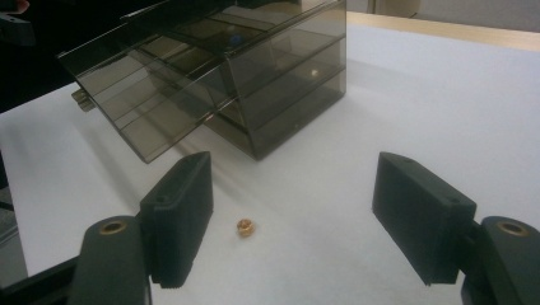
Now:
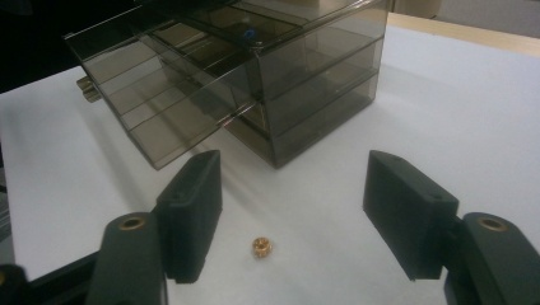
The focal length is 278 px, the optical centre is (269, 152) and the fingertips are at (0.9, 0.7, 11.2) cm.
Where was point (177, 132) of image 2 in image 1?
[162, 131]
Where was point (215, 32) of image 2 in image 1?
[194, 42]
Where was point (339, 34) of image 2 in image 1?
[304, 36]
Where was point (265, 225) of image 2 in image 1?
[249, 209]
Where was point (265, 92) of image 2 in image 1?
[238, 90]
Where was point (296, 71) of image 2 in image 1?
[266, 71]
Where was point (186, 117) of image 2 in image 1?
[169, 117]
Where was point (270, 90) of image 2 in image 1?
[244, 89]
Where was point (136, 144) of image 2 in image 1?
[127, 141]
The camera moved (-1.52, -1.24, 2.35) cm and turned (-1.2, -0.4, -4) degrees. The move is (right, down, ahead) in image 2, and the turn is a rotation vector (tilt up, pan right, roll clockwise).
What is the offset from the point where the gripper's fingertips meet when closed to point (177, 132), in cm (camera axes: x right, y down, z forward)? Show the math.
Same point in image 1: (162, 131)
Lens distortion: small, but the point shifts too little to triangulate reliably
Depth ≈ 16.1 cm
Right of the camera = (x − centre x) × depth / focal length = (177 − 269) × 16.1 / 278 = -5.3 cm
Down from the camera = (y − centre y) × depth / focal length = (132 − 152) × 16.1 / 278 = -1.2 cm
Offset = (right, down, depth) − fingertips = (-5.3, -1.2, 16.1) − (0.9, 0.7, 11.2) = (-6.2, -1.9, 4.9) cm
Between the fingers? no
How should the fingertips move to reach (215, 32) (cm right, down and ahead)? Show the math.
Same point in image 1: (194, 42)
Lens distortion: small, but the point shifts too little to triangulate reliably
Depth ≈ 19.6 cm
Right of the camera = (x − centre x) × depth / focal length = (215 − 269) × 19.6 / 278 = -3.8 cm
Down from the camera = (y − centre y) × depth / focal length = (32 − 152) × 19.6 / 278 = -8.5 cm
Offset = (right, down, depth) − fingertips = (-3.8, -8.5, 19.6) − (0.9, 0.7, 11.2) = (-4.7, -9.2, 8.4) cm
Between the fingers? no
